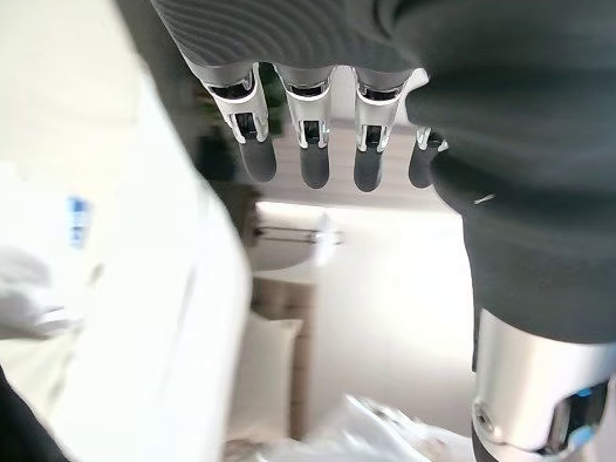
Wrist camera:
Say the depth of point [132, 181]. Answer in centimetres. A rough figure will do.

Somewhere near 74 centimeters.

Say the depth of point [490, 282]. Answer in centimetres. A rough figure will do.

Somewhere near 6 centimeters.

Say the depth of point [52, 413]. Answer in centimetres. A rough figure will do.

Somewhere near 53 centimeters.

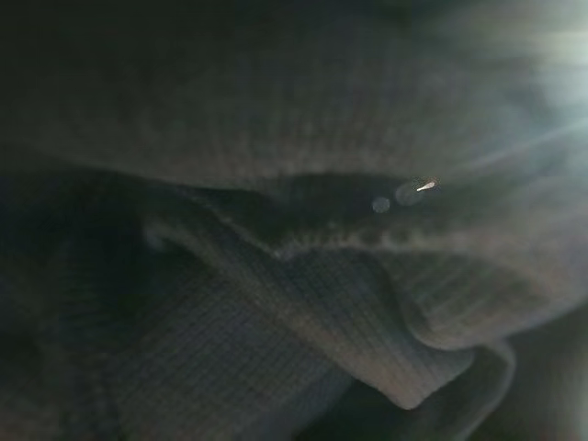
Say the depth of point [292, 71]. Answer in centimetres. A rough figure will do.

Somewhere near 8 centimeters.

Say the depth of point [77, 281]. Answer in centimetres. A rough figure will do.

Somewhere near 5 centimeters.

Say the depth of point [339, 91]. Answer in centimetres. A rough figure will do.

Somewhere near 8 centimeters.

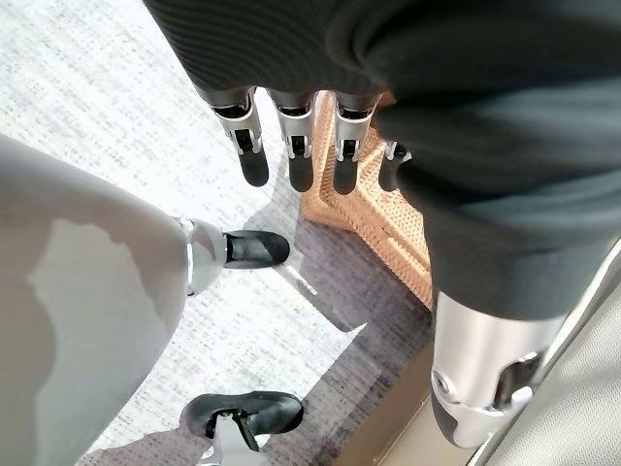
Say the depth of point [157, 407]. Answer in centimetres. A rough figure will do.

Somewhere near 50 centimeters.

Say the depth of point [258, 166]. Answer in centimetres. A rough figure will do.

Somewhere near 17 centimeters.

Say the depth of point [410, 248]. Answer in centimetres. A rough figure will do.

Somewhere near 39 centimeters.

